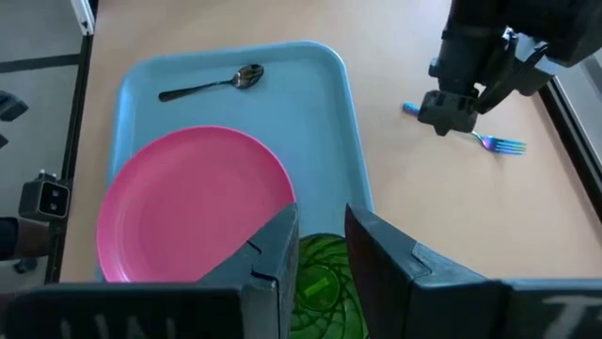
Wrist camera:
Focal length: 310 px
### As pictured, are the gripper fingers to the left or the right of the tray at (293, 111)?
right

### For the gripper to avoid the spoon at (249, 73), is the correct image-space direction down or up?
down

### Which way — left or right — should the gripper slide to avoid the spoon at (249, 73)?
right

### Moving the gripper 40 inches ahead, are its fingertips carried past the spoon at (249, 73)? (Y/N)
Y

